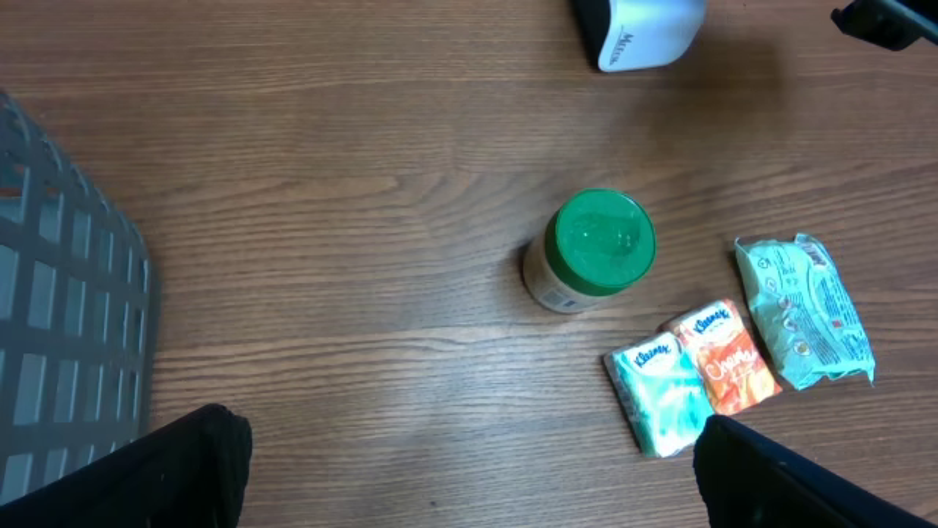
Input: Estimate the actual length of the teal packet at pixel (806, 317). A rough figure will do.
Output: 11 cm
